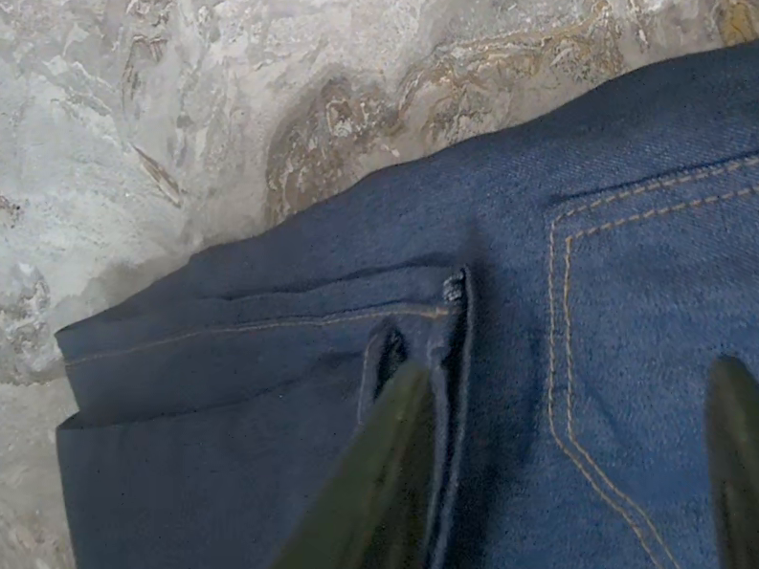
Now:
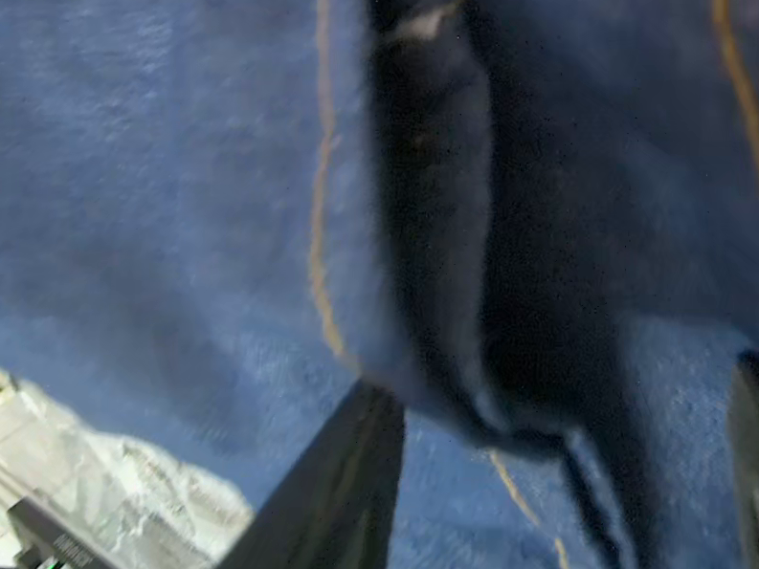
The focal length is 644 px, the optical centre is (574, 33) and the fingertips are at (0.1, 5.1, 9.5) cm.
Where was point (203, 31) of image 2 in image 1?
[312, 404]
